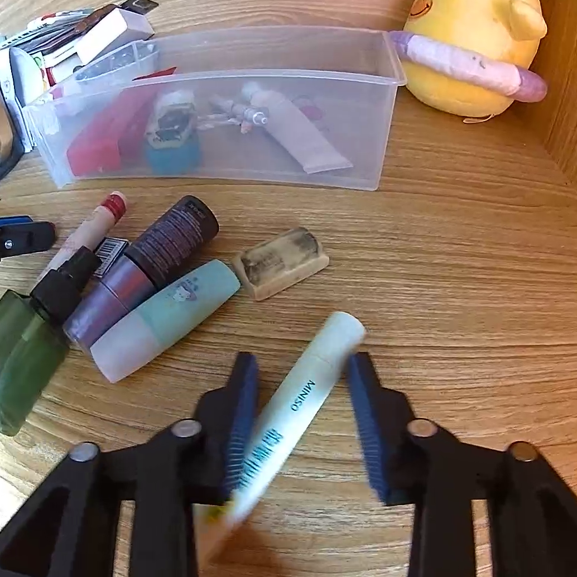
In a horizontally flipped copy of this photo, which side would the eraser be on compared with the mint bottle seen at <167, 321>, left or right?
Left
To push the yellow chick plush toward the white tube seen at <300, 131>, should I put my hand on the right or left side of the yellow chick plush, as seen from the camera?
Right
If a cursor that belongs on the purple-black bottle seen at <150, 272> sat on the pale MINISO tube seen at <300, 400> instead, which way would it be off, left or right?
Right
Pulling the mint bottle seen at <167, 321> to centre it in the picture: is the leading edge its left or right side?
Right
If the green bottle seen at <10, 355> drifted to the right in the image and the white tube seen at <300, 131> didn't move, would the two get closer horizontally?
Yes
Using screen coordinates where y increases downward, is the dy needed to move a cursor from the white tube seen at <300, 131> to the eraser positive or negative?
Positive
